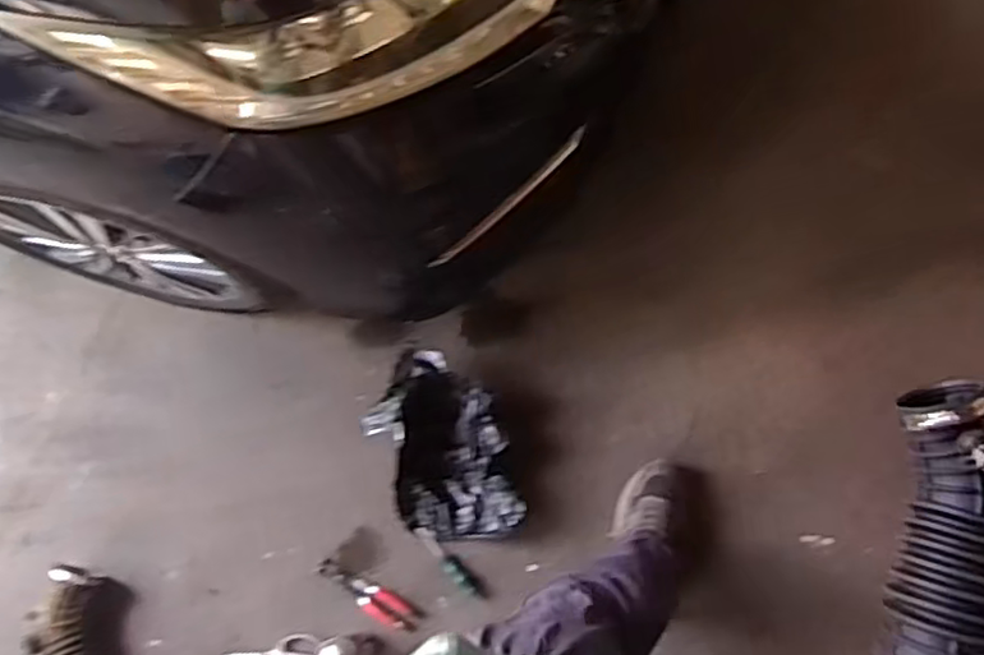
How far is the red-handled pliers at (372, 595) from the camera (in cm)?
155.4
